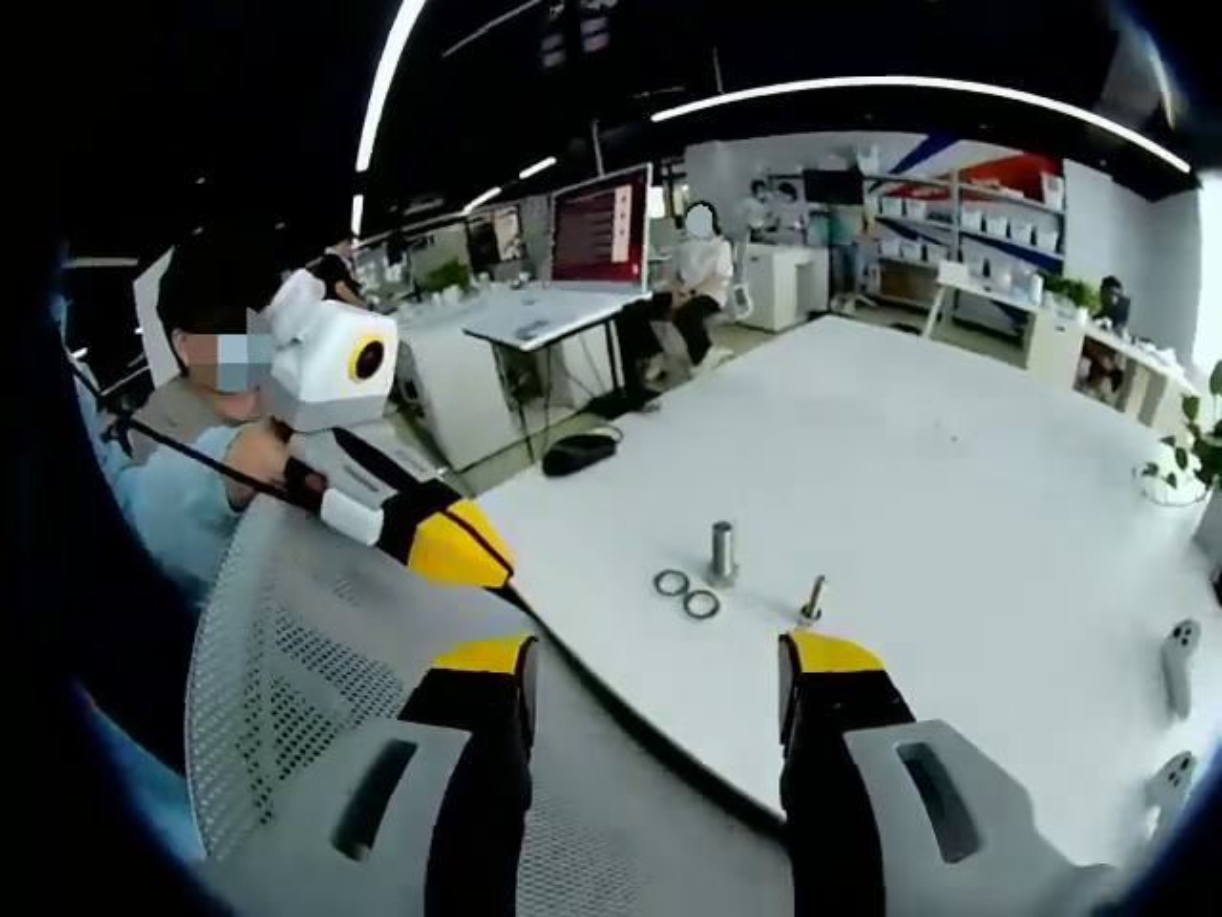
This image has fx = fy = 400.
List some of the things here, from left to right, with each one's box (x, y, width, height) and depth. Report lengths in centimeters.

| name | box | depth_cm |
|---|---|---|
| computer monitor | [552, 164, 99, 126] | 72.2 |
| metal cylinder | [708, 522, 29, 66] | 36.0 |
| computer monitor | [802, 168, 61, 38] | 299.2 |
| white storage bin | [855, 145, 25, 31] | 357.7 |

